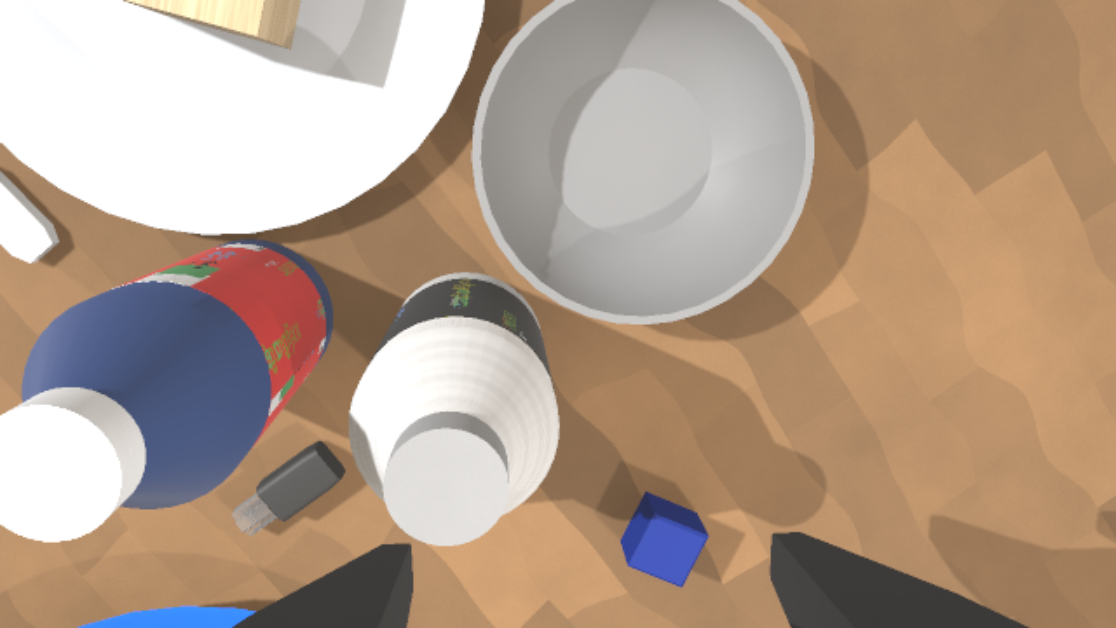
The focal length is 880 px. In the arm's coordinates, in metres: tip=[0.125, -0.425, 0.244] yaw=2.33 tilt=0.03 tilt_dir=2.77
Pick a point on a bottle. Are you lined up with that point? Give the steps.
Bottle: pixel (455, 409)
Spot straight below the gripper: (538, 313)
Offset right in the image ≈ -0.026 m
Offset up in the image ≈ 0.001 m
Image right, in the arm's axes = (cos(yaw), sin(yaw)) = (cos(2.33), sin(2.33)) = (-0.688, 0.725)
Image up, in the arm's axes = (-sin(yaw), cos(yaw)) = (-0.725, -0.688)
Move = offset right × image right + offset up × image up = -0.026 × (-0.688, 0.725) + 0.001 × (-0.725, -0.688) = (0.017, -0.020) m
New position = tip + move = (0.125, -0.425) + (0.017, -0.020) = (0.142, -0.445) m
Length of the move = √(0.017² + (-0.020)²) = 0.026 m
Lined up (within 0.02 m)? 0.026 ≥ 0.02, so no
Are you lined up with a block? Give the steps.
Block: pixel (663, 539)
Spot straight below the gripper: (538, 313)
Offset right in the image ≈ 0.047 m
Offset up in the image ≈ -0.086 m
Image right, in the arm's axes = (cos(yaw), sin(yaw)) = (cos(2.33), sin(2.33)) = (-0.688, 0.725)
Image up, in the arm's axes = (-sin(yaw), cos(yaw)) = (-0.725, -0.688)
Move = offset right × image right + offset up × image up = 0.047 × (-0.688, 0.725) + (-0.086) × (-0.725, -0.688) = (0.030, 0.093) m
New position = tip + move = (0.125, -0.425) + (0.030, 0.093) = (0.155, -0.332) m
Length of the move = √(0.030² + 0.093²) = 0.098 m
Lined up (within 0.02 m)? 0.098 ≥ 0.02, so no
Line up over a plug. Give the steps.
Plug: pixel (290, 489)
Spot straight below the gripper: (538, 313)
Offset right in the image ≈ -0.097 m
Offset up in the image ≈ -0.064 m
Image right, in the arm's axes = (cos(yaw), sin(yaw)) = (cos(2.33), sin(2.33)) = (-0.688, 0.725)
Image up, in the arm's axes = (-sin(yaw), cos(yaw)) = (-0.725, -0.688)
Move = offset right × image right + offset up × image up = -0.097 × (-0.688, 0.725) + (-0.064) × (-0.725, -0.688) = (0.113, -0.026) m
New position = tip + move = (0.125, -0.425) + (0.113, -0.026) = (0.238, -0.451) m
Length of the move = √(0.113² + (-0.026)²) = 0.116 m
Lined up to begin with (within 0.02 m)? 0.116 ≥ 0.02, so no
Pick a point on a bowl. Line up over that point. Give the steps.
Bowl: pixel (642, 154)
Spot straight below the gripper: (538, 313)
Offset right in the image ≈ 0.040 m
Offset up in the image ≈ 0.061 m
Image right, in the arm's axes = (cos(yaw), sin(yaw)) = (cos(2.33), sin(2.33)) = (-0.688, 0.725)
Image up, in the arm's axes = (-sin(yaw), cos(yaw)) = (-0.725, -0.688)
Move = offset right × image right + offset up × image up = 0.040 × (-0.688, 0.725) + 0.061 × (-0.725, -0.688) = (-0.072, -0.013) m
New position = tip + move = (0.125, -0.425) + (-0.072, -0.013) = (0.053, -0.438) m
Length of the move = √((-0.072)² + (-0.013)²) = 0.073 m
Lined up to begin with (within 0.02 m)? 0.073 ≥ 0.02, so no
